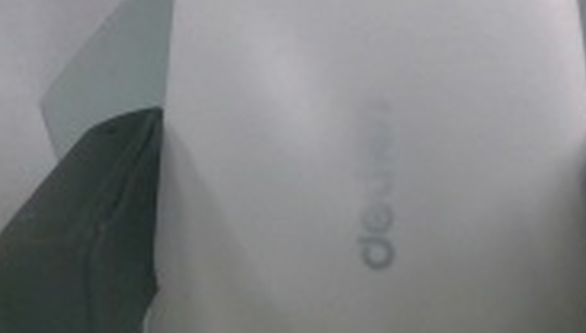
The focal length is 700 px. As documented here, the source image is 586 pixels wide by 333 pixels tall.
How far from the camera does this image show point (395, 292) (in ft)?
0.26

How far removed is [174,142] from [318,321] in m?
0.03

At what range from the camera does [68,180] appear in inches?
3.01

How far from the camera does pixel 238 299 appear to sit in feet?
0.27

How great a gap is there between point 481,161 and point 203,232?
0.113 feet

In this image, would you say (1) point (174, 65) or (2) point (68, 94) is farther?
(2) point (68, 94)

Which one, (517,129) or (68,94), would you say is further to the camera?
(68,94)

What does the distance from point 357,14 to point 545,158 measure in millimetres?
30

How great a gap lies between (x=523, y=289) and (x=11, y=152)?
18.2cm

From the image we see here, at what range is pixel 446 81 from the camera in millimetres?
87

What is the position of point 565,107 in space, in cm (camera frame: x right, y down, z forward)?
(3.4, -0.7, 8.5)

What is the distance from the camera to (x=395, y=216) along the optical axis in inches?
3.23

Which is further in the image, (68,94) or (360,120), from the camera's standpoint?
(68,94)

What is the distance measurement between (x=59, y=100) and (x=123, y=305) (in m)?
0.17

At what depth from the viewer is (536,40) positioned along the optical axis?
0.09 m

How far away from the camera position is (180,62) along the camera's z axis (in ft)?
0.30

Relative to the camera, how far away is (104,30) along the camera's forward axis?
0.22 meters

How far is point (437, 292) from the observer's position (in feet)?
0.26

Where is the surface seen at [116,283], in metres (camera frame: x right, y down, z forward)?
(-0.017, 0.011, 0.070)

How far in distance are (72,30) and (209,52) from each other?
18.9cm

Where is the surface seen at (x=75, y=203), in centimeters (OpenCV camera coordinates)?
(-2.2, 0.4, 7.1)
